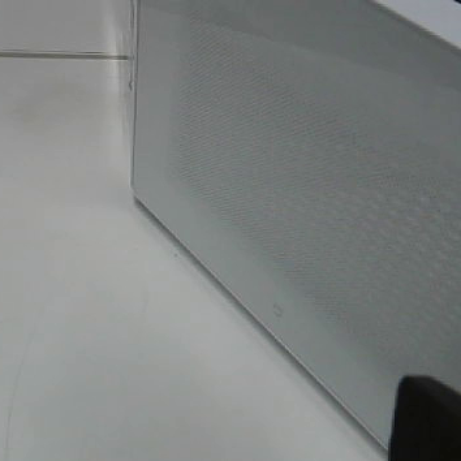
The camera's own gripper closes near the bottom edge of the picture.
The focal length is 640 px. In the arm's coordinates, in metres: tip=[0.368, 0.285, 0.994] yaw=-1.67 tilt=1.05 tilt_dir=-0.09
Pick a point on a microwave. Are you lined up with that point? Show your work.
Microwave: at (367, 166)
Going straight down, the gripper lands: below the picture
Offset right in the picture ~ 0.100 m
Offset up in the picture ~ 0.196 m
Picture right, in the arm's axes = (cos(yaw), sin(yaw)) = (cos(-1.67), sin(-1.67)) = (-0.099, -0.995)
Picture up, in the arm's axes = (-sin(yaw), cos(yaw)) = (0.995, -0.099)
Move = offset right * picture right + offset up * picture up = 0.100 * (-0.099, -0.995) + 0.196 * (0.995, -0.099) = (0.185, -0.119) m
Goal = tip + move = (0.368, 0.285) + (0.185, -0.119) = (0.553, 0.166) m
Distance to move = sqrt(0.185**2 + (-0.119)**2) = 0.220 m
Lined up (within 0.02 m)? 0.220 >= 0.02, so no
